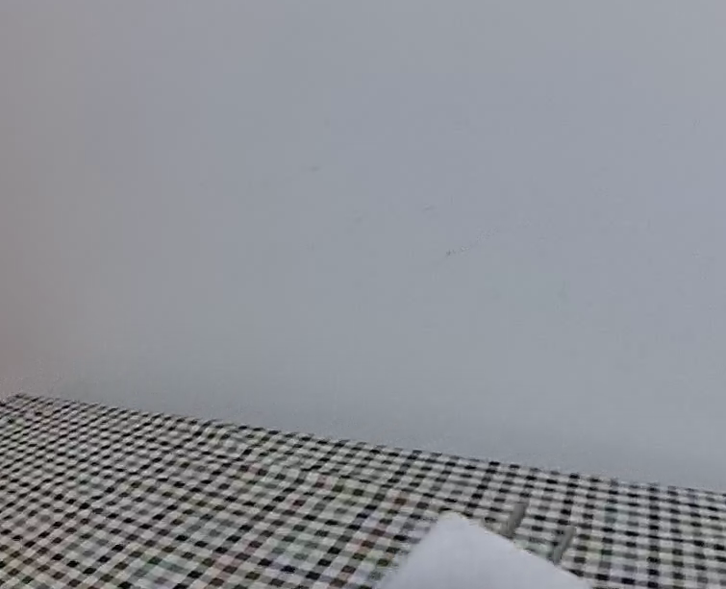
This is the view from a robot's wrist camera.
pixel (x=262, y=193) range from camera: 45.2 centimetres
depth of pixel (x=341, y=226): 43.4 centimetres
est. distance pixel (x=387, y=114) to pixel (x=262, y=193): 11.2 centimetres
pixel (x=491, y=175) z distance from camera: 39.2 centimetres
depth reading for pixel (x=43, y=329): 55.9 centimetres
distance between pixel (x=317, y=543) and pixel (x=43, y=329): 41.5 centimetres
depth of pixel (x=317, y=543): 30.9 centimetres
